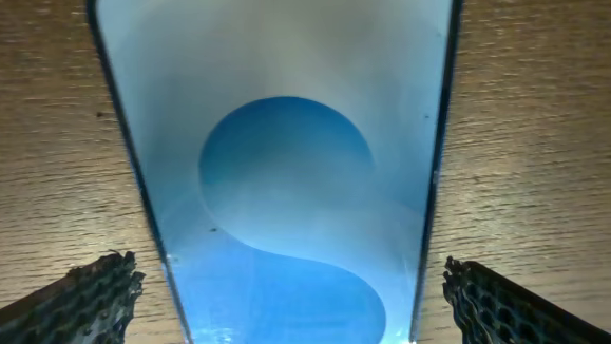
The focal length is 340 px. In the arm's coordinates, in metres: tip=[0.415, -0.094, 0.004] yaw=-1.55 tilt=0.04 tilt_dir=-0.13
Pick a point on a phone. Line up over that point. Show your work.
Phone: at (279, 63)
Going straight down, the gripper lands at: (296, 259)
Offset right in the picture ≈ -0.005 m
Offset up in the picture ≈ 0.056 m
Picture right, in the arm's axes = (cos(yaw), sin(yaw)) = (cos(-1.55), sin(-1.55)) = (0.021, -1.000)
Picture up, in the arm's axes = (-sin(yaw), cos(yaw)) = (1.000, 0.021)
Move = offset right × picture right + offset up × picture up = -0.005 × (0.021, -1.000) + 0.056 × (1.000, 0.021) = (0.056, 0.006) m
Target = tip + move = (0.415, -0.094) + (0.056, 0.006) = (0.471, -0.088) m
Distance to move = √(0.056² + 0.006²) = 0.056 m
Lined up already (within 0.02 m)? 0.056 ≥ 0.02, so no
